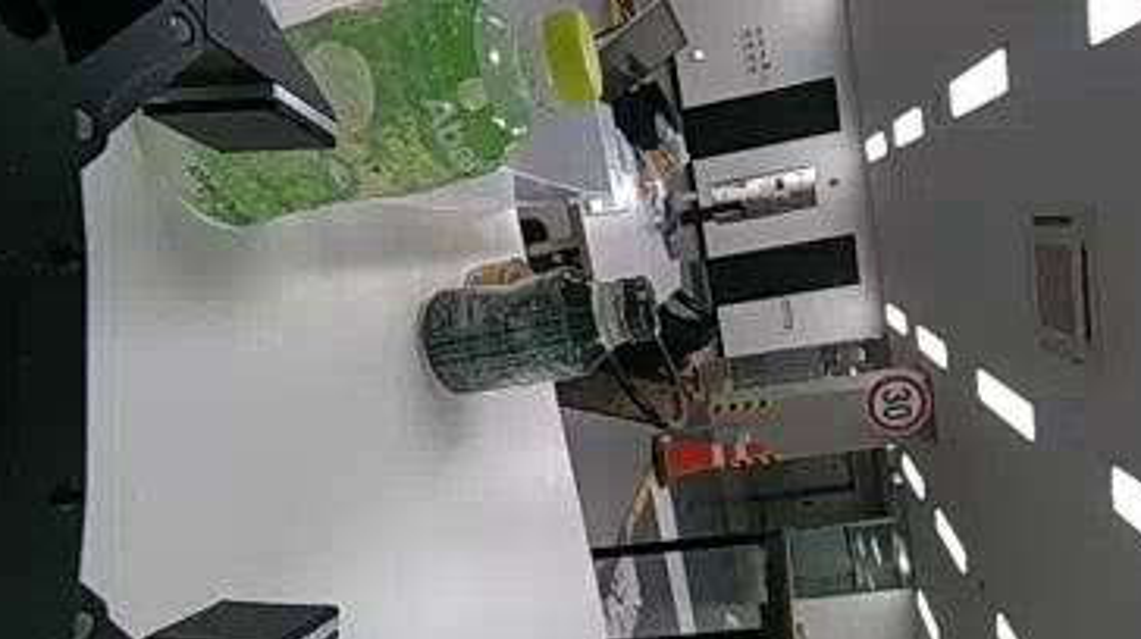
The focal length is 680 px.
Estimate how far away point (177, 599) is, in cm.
22.1
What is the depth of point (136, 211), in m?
0.227
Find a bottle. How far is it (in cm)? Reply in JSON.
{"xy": [531, 333], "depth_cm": 37.7}
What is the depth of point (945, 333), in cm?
703.8
